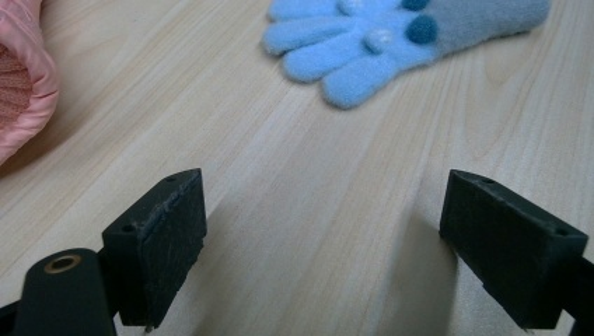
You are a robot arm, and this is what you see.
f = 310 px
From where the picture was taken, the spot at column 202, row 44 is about 0.15 metres away.
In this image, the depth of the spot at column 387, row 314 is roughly 0.09 metres.
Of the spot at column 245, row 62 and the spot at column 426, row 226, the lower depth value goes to the spot at column 426, row 226.
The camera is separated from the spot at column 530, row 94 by 0.13 metres.
